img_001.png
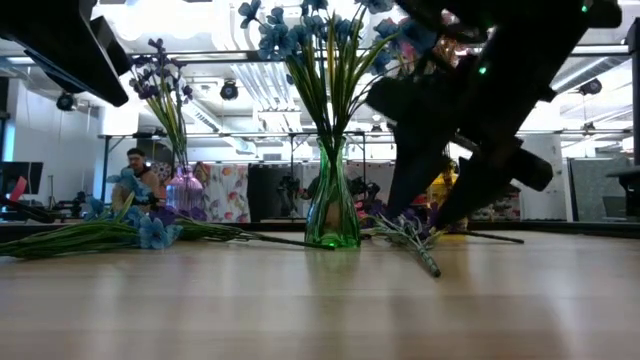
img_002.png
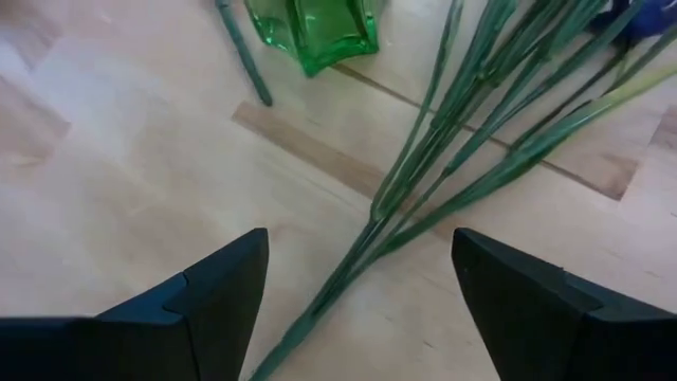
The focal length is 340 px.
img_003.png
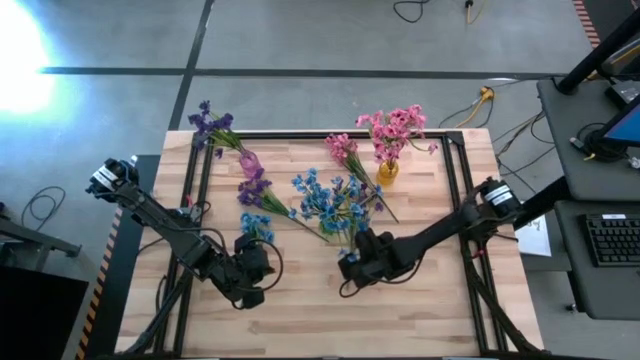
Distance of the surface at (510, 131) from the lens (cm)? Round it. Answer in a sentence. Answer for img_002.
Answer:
The distance from the camera to the surface at (510, 131) is 14 cm.
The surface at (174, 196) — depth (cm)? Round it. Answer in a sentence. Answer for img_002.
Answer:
From where the picture was taken, the surface at (174, 196) is about 16 cm away.
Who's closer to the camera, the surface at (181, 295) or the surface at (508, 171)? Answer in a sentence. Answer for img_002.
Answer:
Of the two, the surface at (181, 295) and the surface at (508, 171), the one nearest the camera is the surface at (181, 295).
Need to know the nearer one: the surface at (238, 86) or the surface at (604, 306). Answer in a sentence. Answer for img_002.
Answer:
Of the surface at (238, 86) and the surface at (604, 306), the lower depth value goes to the surface at (604, 306).
